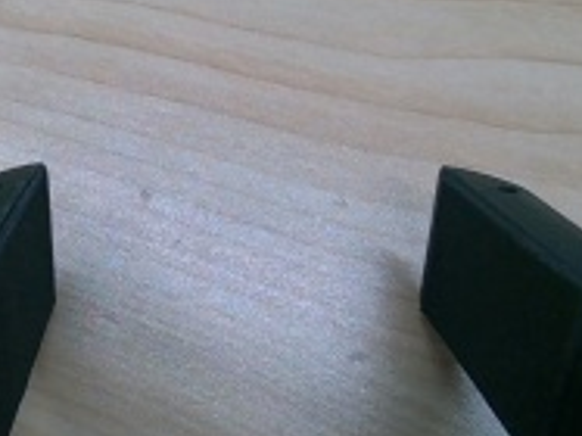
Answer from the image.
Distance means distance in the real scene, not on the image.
The spot at 527,244 lies at a distance from the spot at 356,82 of about 2.4 inches.
The vector from the spot at 530,119 to the spot at 524,263 has a length of 2.4 inches.
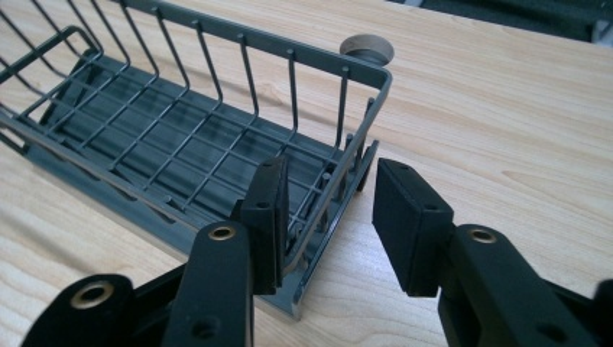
The spot at 236,175 lies at a distance from the spot at 334,15 of about 8.1 inches.
The vector from the spot at 522,213 to the spot at 133,252 has a length of 9.9 inches.
